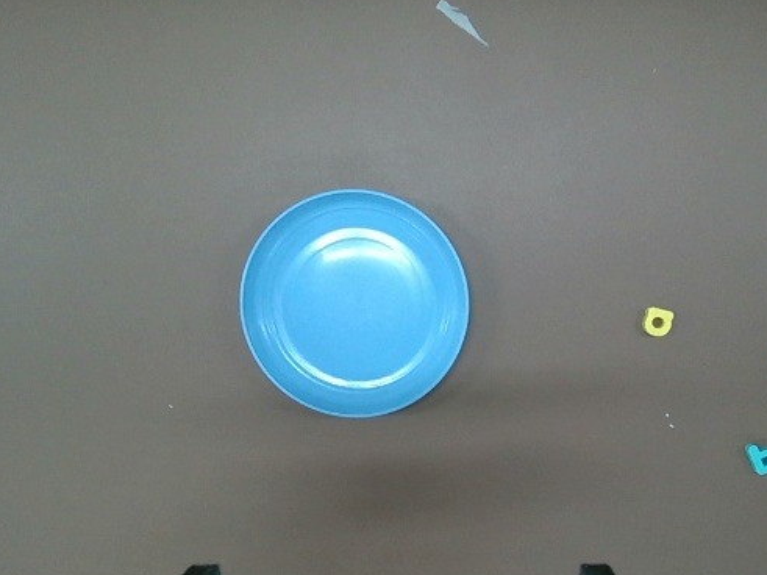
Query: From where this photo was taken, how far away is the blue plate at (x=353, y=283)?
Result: About 21.1 in from the camera.
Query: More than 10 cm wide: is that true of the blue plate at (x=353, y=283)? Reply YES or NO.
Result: YES
